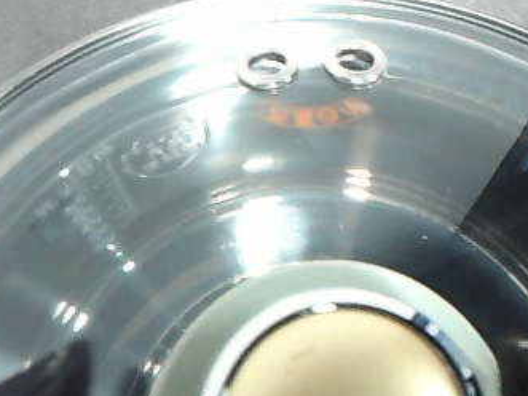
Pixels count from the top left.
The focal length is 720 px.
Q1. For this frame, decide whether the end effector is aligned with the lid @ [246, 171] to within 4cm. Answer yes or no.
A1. yes

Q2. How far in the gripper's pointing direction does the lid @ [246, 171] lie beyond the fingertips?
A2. 3.5in forward.

